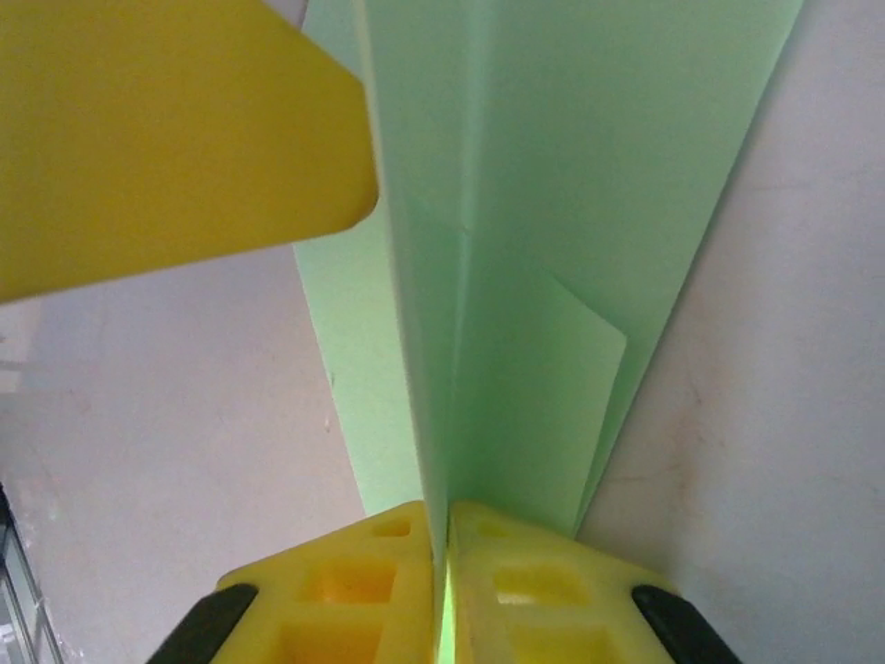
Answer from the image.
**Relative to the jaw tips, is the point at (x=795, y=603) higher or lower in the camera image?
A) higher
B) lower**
B

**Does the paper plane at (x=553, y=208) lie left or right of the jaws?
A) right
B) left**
A

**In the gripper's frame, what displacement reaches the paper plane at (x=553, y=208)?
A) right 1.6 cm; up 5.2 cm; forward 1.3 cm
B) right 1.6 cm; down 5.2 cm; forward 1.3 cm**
A

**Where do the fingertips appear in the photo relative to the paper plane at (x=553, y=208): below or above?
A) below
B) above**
A

